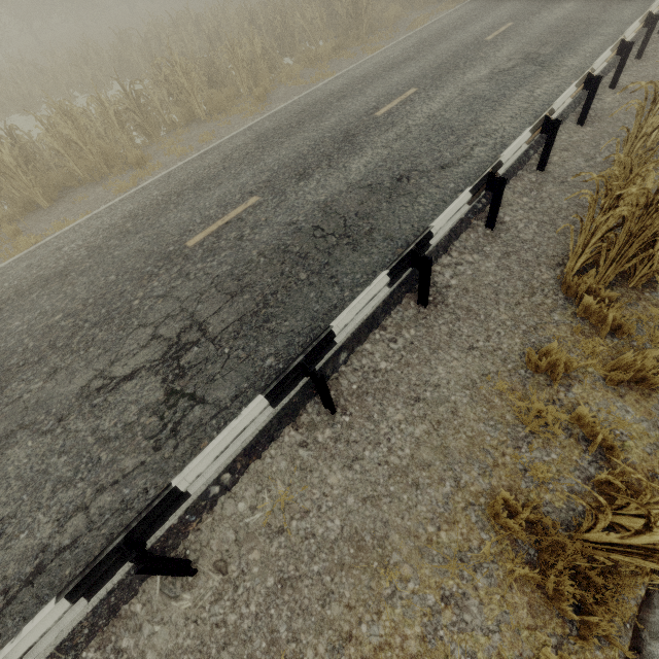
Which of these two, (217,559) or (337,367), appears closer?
(217,559)

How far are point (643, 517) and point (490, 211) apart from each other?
14.0 ft

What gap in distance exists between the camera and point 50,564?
3.22 metres

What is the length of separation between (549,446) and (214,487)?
11.4ft

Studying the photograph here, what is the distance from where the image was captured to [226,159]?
829 cm

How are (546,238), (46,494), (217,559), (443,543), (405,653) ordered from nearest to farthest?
(405,653), (443,543), (217,559), (46,494), (546,238)

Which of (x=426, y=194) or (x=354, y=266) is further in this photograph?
(x=426, y=194)

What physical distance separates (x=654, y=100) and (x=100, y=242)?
963 centimetres

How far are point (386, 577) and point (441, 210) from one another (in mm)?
5257

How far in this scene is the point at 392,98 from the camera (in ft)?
28.9

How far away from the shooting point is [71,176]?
9.30 metres

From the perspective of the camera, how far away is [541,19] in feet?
35.9

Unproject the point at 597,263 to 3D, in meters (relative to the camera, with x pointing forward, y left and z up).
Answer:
(4.55, -3.70, 0.92)

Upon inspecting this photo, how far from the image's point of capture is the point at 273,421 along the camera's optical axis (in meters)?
3.83

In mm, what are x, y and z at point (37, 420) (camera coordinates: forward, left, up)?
(4215, 3734, -1166)

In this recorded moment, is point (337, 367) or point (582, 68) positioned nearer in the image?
point (337, 367)

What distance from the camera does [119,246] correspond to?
6477 mm

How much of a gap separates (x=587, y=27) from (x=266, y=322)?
44.3 ft

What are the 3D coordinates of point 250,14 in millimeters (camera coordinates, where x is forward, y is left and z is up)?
(15352, 3670, 14656)

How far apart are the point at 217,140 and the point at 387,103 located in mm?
4957

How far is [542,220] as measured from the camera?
537 cm

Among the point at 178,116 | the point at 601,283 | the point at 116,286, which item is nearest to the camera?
the point at 601,283

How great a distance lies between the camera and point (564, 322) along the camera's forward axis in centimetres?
416
